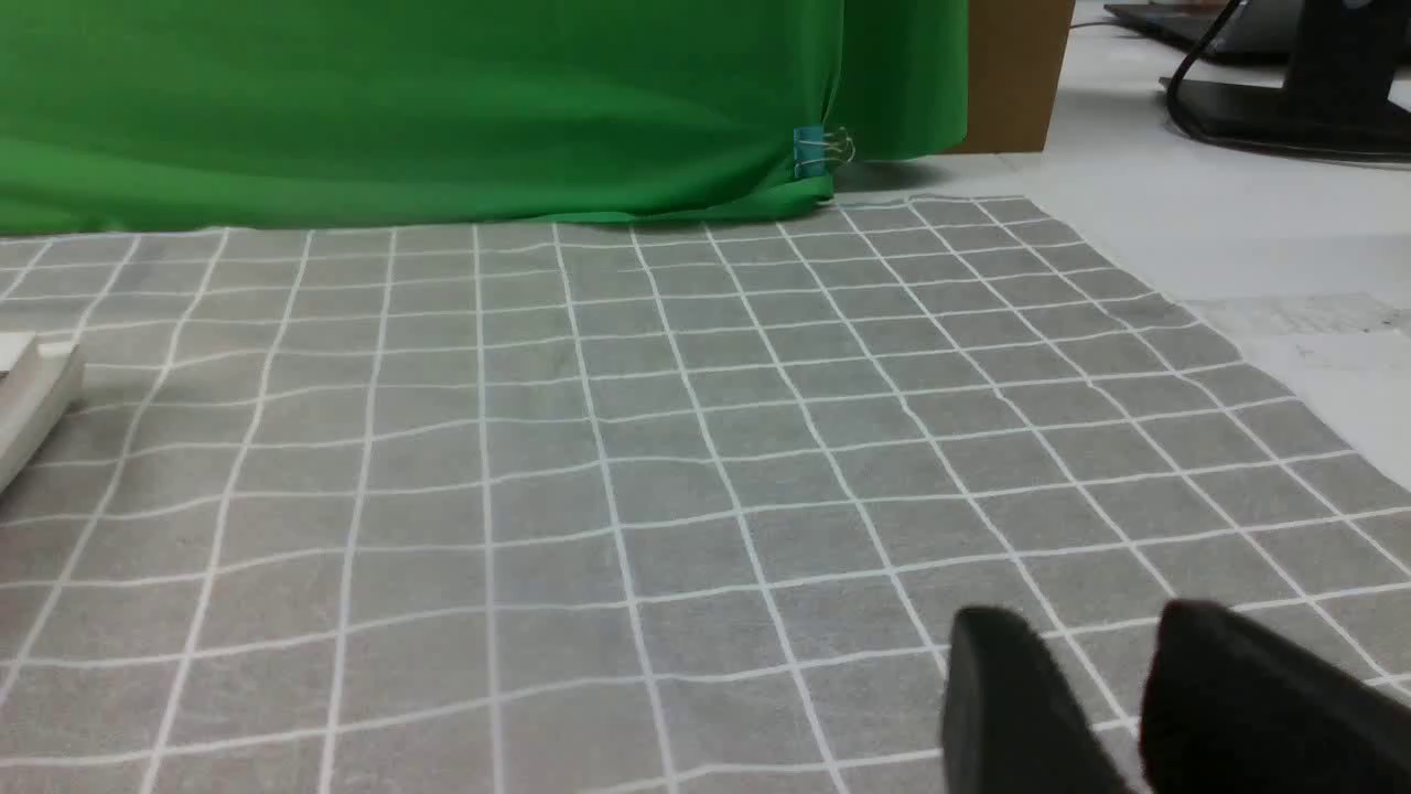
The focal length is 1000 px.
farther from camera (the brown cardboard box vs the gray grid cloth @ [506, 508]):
brown cardboard box
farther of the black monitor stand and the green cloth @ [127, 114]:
black monitor stand
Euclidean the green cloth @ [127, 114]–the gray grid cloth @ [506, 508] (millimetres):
363
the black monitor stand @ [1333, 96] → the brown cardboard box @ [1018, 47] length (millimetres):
268
